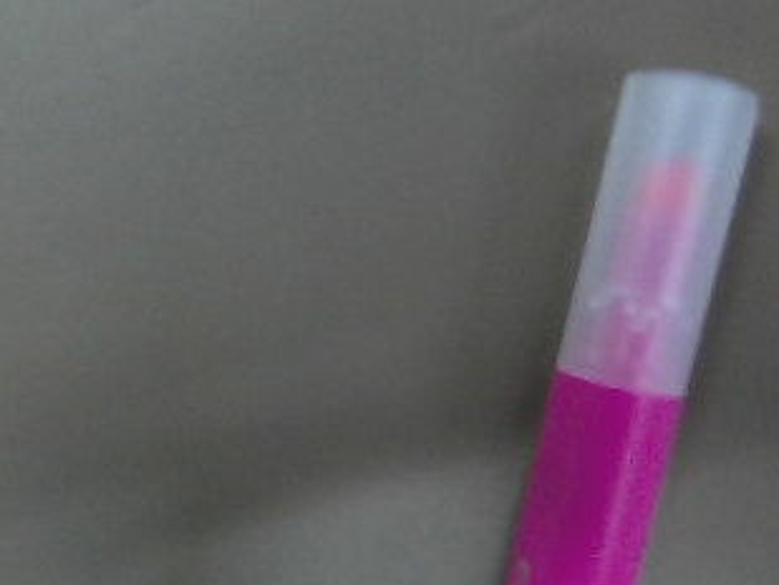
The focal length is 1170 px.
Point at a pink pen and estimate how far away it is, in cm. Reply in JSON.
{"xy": [681, 139], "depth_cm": 13.0}
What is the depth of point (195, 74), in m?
0.147
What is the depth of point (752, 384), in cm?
14.3
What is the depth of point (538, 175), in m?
0.143
